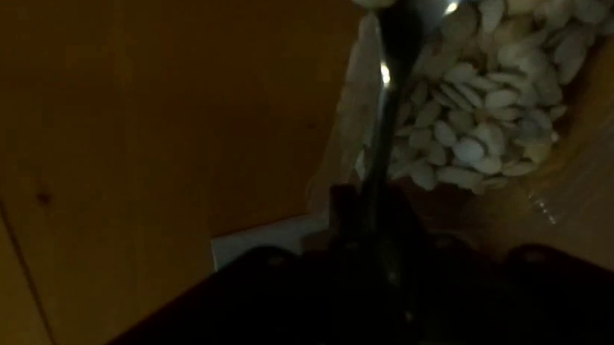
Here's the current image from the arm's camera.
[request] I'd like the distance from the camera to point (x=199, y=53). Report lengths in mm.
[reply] 255 mm.
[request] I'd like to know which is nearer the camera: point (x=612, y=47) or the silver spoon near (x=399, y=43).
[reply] I'd say the silver spoon near (x=399, y=43).
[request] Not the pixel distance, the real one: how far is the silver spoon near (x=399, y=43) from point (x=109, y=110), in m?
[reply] Roughly 0.190 m in a straight line.
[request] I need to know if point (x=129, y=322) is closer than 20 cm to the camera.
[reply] nope
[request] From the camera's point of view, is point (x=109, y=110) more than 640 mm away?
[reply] nope
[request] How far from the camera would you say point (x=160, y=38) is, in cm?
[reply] It's about 24.4 cm away.
